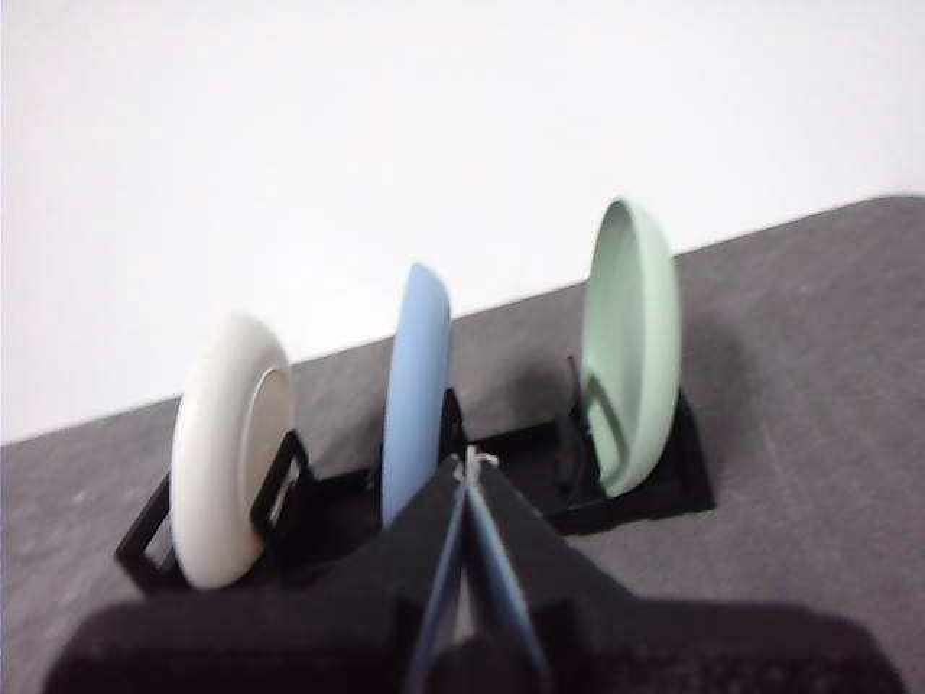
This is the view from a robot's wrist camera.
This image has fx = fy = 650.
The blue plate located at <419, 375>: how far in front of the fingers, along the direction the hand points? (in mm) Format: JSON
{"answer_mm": 237}
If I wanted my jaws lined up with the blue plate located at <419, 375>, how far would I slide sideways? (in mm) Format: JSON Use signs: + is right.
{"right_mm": -32}
